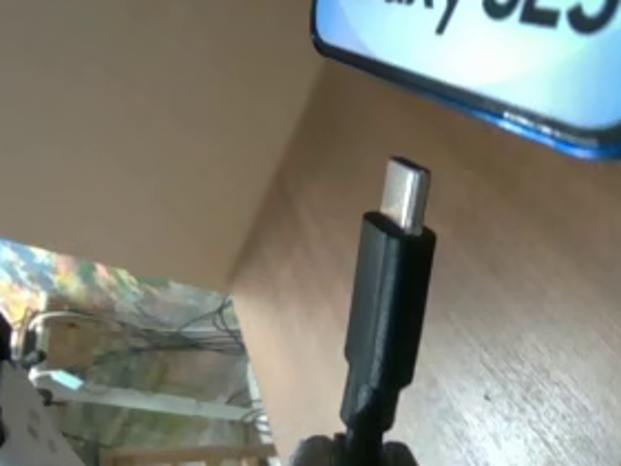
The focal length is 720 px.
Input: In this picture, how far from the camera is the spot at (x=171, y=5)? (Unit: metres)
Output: The spot at (x=171, y=5) sits about 0.746 metres away.
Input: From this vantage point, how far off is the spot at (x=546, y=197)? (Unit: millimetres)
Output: That's 430 millimetres.
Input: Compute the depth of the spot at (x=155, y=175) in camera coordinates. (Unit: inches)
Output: It's about 32.9 inches away.
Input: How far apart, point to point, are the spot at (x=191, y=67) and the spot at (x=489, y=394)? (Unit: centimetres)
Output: I get 50.4 centimetres.
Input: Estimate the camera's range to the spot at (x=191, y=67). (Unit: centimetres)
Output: Maybe 78.2 centimetres.
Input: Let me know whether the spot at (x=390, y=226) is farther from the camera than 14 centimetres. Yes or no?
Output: no
